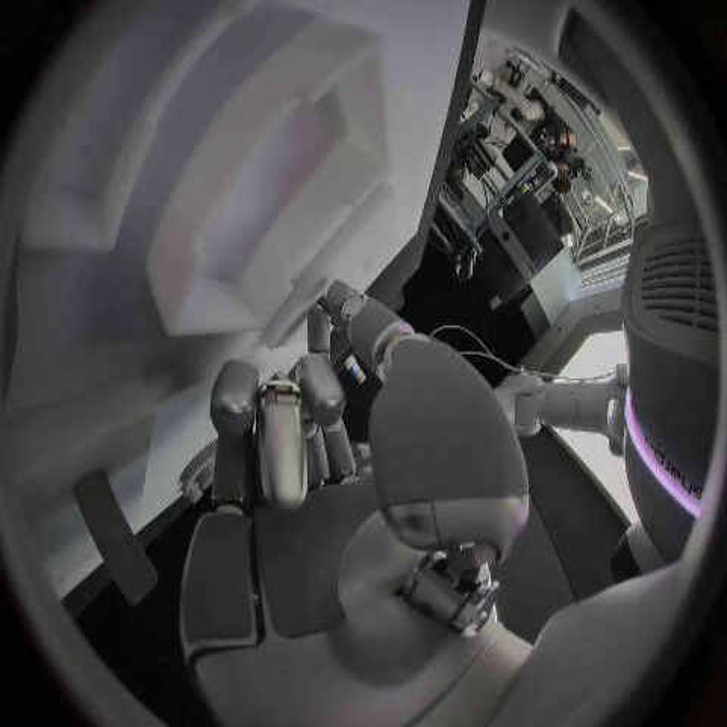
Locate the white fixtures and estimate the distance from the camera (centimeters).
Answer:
[243,199], 4.4 centimeters

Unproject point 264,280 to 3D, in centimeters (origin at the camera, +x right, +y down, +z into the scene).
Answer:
(-4.0, -2.8, 8.0)

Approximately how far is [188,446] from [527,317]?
415.2cm

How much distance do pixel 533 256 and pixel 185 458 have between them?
135.3 cm

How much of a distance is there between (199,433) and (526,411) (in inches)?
21.94

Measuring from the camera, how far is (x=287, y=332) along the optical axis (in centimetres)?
13.5

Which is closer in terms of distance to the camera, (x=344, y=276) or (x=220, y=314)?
(x=220, y=314)

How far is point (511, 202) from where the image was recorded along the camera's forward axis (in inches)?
31.99

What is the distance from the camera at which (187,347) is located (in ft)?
0.217

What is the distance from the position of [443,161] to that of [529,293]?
4.001m

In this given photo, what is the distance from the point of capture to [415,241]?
284 mm

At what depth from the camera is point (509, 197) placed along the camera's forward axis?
0.817 m

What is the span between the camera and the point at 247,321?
0.091 m

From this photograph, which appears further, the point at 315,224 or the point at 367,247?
the point at 367,247

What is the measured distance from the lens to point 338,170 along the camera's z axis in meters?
0.065

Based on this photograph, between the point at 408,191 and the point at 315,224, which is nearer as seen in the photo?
the point at 315,224

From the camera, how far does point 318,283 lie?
4.77 inches

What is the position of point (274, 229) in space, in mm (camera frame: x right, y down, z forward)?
(-30, -38, 63)
